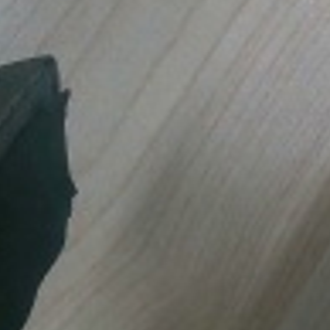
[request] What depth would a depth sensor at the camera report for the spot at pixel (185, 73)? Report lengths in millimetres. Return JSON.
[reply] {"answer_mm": 131}
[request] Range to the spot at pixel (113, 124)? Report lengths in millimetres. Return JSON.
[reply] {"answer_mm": 131}
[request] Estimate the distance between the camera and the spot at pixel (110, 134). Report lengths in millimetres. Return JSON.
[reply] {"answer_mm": 131}
